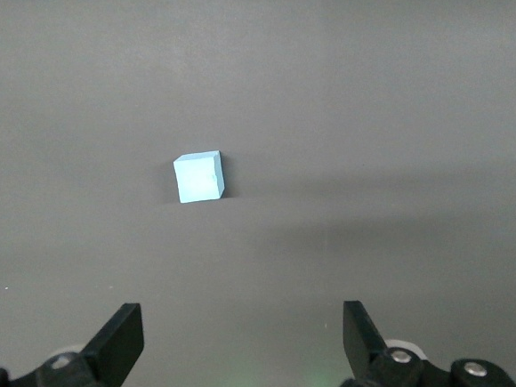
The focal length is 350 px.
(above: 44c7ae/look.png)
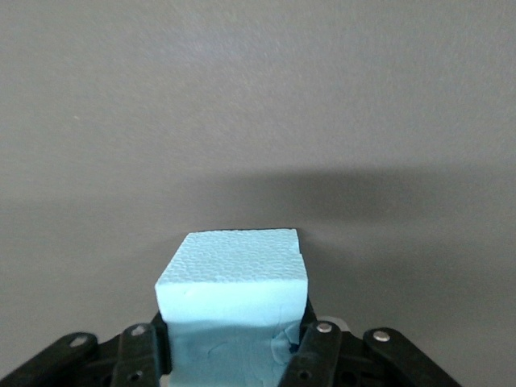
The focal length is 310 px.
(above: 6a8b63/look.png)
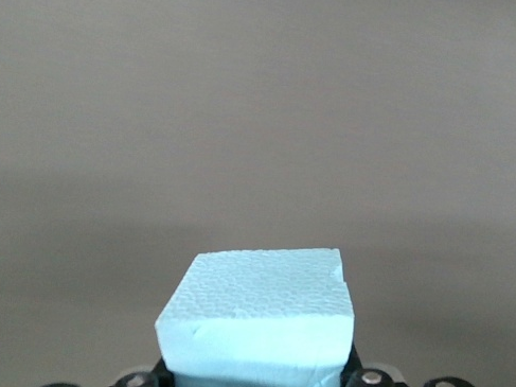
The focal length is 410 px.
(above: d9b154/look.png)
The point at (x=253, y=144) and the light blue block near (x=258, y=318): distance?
242 millimetres
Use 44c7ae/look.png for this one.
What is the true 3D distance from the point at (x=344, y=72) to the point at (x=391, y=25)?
90 millimetres
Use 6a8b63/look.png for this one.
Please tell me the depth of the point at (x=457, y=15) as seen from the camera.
149 millimetres
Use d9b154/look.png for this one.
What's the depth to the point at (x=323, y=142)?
340 millimetres
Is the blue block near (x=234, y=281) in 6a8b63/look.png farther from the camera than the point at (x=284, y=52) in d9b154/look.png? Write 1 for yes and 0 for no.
0
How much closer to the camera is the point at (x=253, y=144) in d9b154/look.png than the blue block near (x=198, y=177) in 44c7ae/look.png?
146 millimetres
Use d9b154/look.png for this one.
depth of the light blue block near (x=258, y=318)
117 millimetres
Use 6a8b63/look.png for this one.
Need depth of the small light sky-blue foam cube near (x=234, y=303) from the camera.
122 millimetres
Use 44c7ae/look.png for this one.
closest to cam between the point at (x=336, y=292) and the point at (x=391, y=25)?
The point at (x=391, y=25)
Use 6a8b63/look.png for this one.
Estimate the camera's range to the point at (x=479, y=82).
154 millimetres
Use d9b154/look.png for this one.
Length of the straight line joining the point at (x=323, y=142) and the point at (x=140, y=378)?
257 millimetres
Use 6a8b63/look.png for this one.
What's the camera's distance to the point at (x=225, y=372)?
128 millimetres
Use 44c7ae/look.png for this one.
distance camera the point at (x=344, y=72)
506 millimetres
